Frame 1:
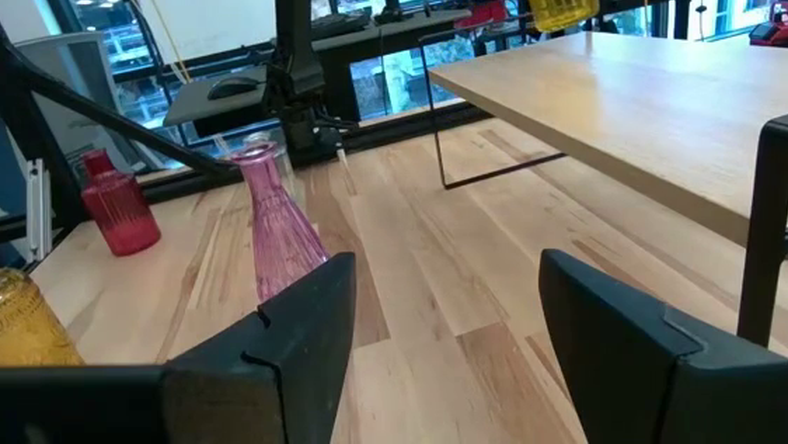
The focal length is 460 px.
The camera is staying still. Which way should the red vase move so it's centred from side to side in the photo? right
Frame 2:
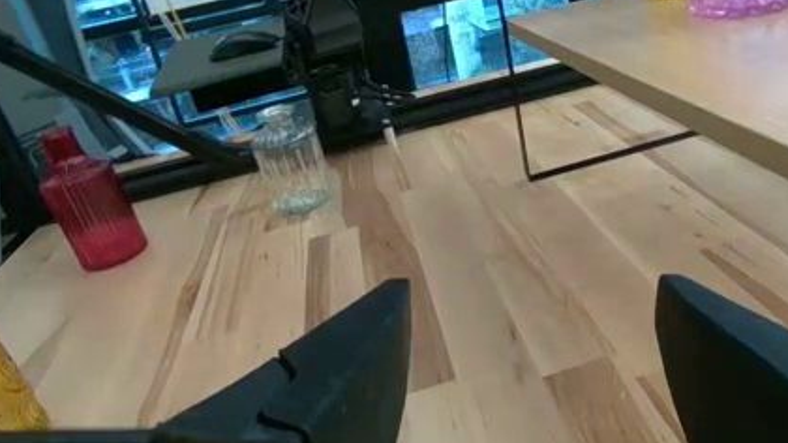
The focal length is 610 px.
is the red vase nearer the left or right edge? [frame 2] left
